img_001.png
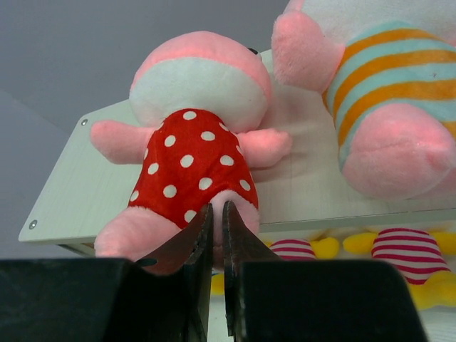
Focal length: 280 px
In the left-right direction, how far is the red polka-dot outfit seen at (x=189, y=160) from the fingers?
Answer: 1.8 centimetres left
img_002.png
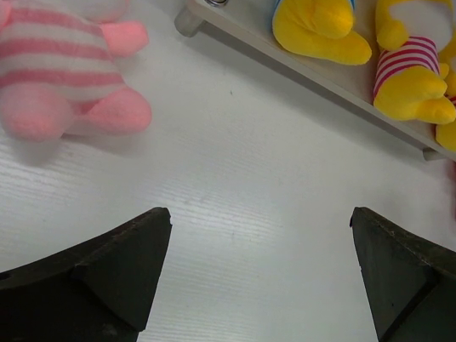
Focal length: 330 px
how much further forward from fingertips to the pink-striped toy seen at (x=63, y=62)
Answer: 11.3 centimetres
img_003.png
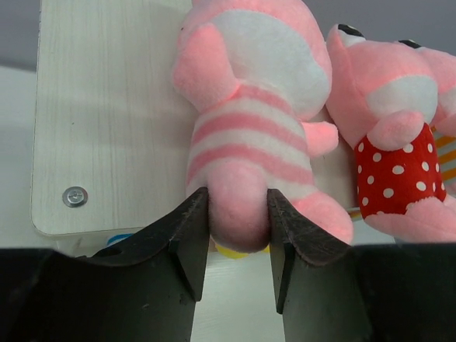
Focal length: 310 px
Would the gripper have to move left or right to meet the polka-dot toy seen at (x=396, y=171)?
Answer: right
